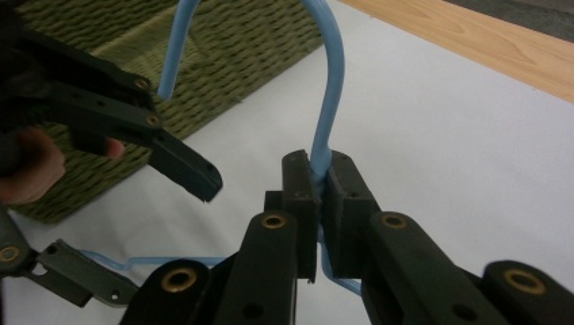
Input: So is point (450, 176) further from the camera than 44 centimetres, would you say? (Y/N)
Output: N
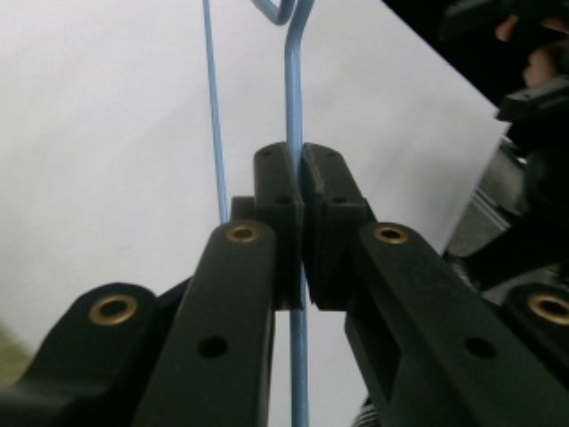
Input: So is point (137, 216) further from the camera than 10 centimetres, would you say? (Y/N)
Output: Y
